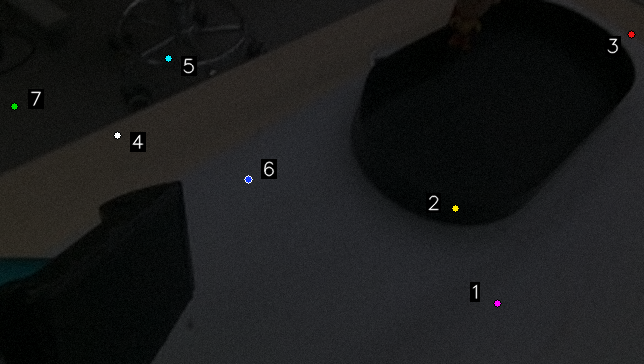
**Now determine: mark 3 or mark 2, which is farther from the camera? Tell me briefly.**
Mark 3.

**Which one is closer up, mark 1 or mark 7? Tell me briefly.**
It's mark 1.

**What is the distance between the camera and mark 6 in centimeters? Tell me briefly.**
Approximately 33.5 centimeters.

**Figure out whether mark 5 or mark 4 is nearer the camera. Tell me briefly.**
Looks like mark 4.

